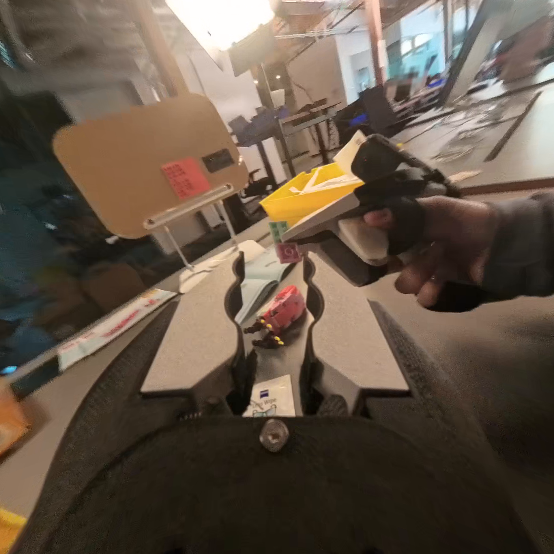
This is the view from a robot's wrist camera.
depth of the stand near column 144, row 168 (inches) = 19.4
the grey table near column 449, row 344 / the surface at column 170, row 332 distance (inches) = 9.4
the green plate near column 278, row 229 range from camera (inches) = 7.3
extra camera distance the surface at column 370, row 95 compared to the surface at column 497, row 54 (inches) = 18.8
